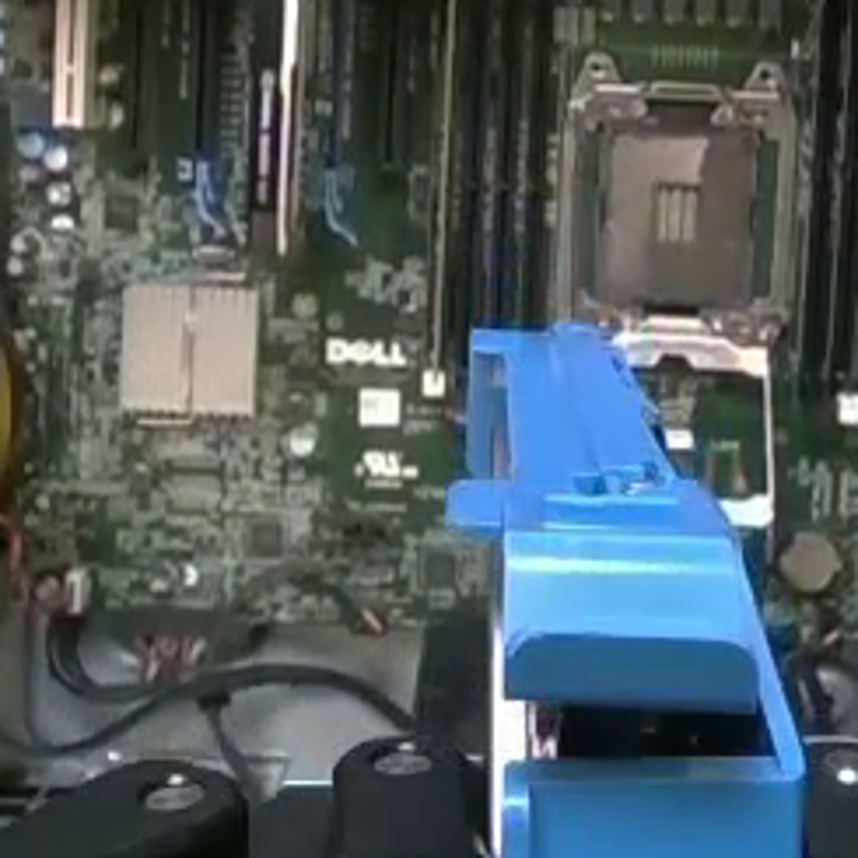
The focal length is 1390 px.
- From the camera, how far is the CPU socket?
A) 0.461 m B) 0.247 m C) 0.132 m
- A)
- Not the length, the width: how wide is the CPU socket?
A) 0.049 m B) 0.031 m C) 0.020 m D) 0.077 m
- D)
